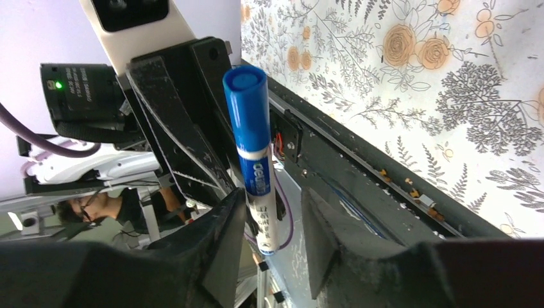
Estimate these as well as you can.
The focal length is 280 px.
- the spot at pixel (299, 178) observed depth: 518 mm
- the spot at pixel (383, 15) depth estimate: 285 mm
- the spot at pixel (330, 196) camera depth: 439 mm
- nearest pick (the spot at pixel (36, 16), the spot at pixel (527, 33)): the spot at pixel (527, 33)
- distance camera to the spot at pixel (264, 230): 166 mm
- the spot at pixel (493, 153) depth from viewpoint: 216 mm
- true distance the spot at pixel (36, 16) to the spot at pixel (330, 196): 683 mm
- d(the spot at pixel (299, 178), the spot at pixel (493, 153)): 329 mm
